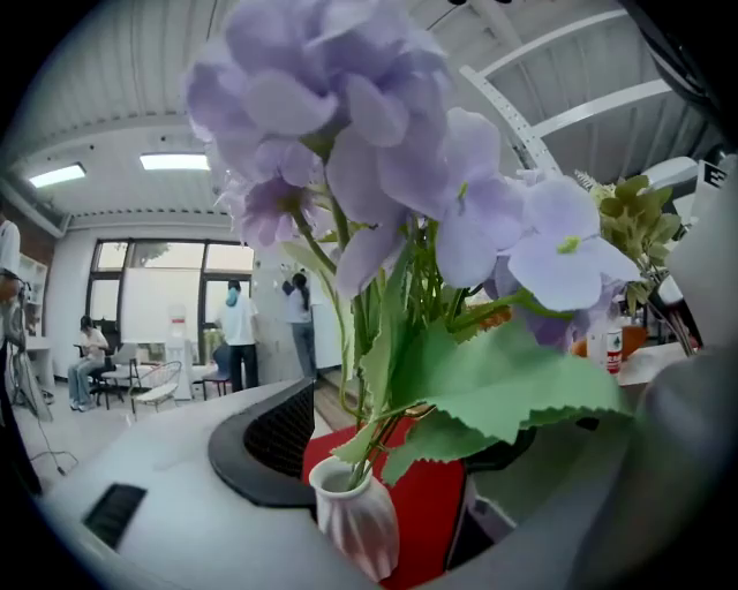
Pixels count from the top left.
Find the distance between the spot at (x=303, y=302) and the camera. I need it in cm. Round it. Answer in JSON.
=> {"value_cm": 258}
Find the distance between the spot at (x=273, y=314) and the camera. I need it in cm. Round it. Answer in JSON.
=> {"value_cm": 248}
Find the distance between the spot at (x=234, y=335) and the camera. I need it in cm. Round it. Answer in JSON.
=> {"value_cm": 196}
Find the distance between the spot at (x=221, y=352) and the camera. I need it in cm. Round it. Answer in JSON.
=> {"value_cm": 185}
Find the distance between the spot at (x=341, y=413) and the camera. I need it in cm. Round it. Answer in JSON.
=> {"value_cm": 156}
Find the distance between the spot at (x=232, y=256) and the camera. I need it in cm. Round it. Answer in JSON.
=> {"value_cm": 269}
